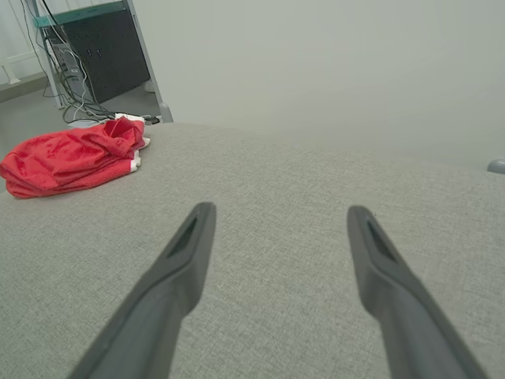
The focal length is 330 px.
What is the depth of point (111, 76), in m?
2.12
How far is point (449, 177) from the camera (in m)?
0.36
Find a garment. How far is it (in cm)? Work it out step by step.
Pixel: (71, 154)
Edge pixels: (73, 128), (91, 188)
Apparent span = √((91 - 73)² + (188 - 128)²) = 63 px
Physical span ≈ 8.1 cm
Depth = focal length × physical span / apparent span = 330 × 8.1 / 63 = 42.4 cm
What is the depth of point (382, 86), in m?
0.66
